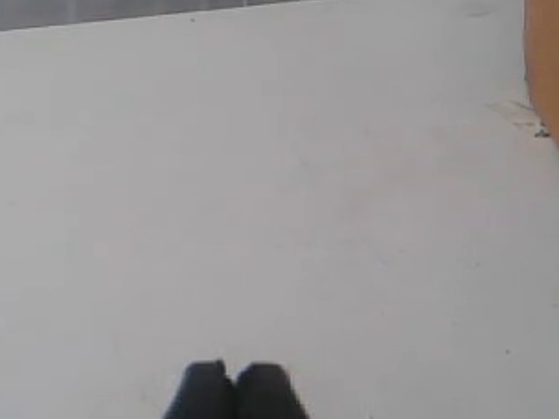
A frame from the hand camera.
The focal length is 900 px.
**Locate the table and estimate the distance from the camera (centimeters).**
x=8, y=193, 49.0 cm

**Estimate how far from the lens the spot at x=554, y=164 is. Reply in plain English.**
Close to 49.7 cm.

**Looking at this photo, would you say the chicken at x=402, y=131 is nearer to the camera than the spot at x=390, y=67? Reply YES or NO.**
This image doesn't seem to have a chicken in it.

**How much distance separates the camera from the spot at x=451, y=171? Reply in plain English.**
It's 49.5 cm away.

